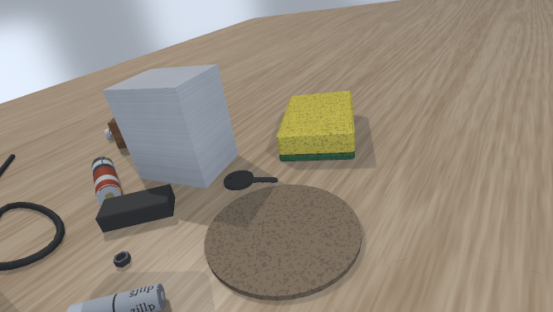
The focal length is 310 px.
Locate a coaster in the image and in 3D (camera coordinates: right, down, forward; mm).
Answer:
[283, 242], at (4, 54, 195)

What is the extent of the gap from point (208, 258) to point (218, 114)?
0.134 m

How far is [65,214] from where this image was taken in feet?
0.857

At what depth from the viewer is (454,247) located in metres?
0.182

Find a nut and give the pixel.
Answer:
[120, 256]

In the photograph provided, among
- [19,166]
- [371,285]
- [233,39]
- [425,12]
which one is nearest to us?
[371,285]

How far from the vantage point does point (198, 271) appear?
0.615 ft

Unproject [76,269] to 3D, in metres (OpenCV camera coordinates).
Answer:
(-0.138, 0.078, 0.201)

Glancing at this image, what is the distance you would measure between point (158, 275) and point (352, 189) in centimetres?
15.0

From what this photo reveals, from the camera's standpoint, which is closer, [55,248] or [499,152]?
[55,248]

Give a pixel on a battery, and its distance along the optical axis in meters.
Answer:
(115, 307), 0.156 meters

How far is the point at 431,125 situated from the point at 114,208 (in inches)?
11.56

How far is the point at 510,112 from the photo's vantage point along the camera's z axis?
31.2 centimetres

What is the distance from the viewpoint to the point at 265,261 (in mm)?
183

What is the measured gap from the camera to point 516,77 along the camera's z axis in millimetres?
386

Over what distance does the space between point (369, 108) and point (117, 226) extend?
11.42 inches

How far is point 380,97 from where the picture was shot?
39.4 cm

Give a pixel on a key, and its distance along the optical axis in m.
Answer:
(244, 180), 0.266 m

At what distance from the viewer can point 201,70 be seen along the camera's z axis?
0.259 m

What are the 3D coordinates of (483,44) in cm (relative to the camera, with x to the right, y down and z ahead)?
(32.1, -17.3, 52.2)

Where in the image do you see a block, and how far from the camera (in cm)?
(136, 208), 22.9 cm

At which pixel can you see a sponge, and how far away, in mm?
(317, 127), 279 mm

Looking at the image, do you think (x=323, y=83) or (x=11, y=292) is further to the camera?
(x=323, y=83)
